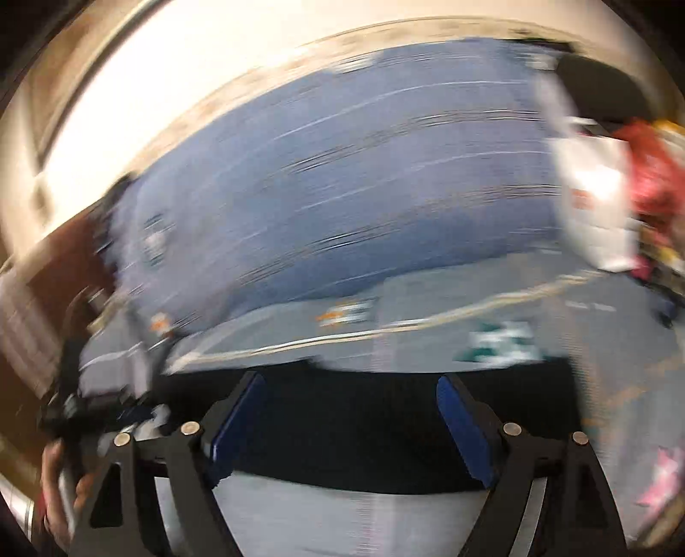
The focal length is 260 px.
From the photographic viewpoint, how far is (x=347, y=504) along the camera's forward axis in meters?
0.200

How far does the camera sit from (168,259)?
1.848 feet

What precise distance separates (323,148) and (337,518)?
21.76 inches

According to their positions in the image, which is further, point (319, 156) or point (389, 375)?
point (319, 156)

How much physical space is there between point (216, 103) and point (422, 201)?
71.5 centimetres

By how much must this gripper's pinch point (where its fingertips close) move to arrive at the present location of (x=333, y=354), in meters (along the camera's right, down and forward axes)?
(-0.017, 0.039, 0.234)

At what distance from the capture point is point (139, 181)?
1.784 ft

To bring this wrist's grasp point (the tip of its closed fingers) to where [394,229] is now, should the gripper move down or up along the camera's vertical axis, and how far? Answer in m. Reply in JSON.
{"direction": "up", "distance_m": 0.165}

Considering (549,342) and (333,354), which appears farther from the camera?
(333,354)

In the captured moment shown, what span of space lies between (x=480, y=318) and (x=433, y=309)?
0.072 meters

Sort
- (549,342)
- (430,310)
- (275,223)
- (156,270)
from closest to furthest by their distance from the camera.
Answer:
(549,342)
(430,310)
(275,223)
(156,270)

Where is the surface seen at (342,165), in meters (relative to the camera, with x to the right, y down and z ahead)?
(-0.003, -0.247, 0.437)

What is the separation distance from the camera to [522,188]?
14.99 inches

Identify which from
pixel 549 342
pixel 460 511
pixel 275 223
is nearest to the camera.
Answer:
pixel 460 511

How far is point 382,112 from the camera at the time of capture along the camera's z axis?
1.281ft

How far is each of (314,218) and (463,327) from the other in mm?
327

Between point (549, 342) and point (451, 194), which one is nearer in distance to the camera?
point (549, 342)

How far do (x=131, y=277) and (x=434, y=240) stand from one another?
0.836 m

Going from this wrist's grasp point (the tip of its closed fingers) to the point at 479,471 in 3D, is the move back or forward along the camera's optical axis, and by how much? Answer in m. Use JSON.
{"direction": "back", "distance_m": 0.068}

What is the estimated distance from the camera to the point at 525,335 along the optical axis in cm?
25.8

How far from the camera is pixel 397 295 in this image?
42.8cm

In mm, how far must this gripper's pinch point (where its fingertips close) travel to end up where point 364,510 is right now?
176

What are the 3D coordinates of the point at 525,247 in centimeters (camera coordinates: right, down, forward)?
(34.3, -10.1, 40.5)

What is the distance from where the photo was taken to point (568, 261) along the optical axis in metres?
0.320

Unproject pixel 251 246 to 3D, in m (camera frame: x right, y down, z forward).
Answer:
(-0.192, -0.112, 0.515)

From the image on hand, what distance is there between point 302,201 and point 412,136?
24.1 centimetres

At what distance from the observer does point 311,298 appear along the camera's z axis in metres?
0.539
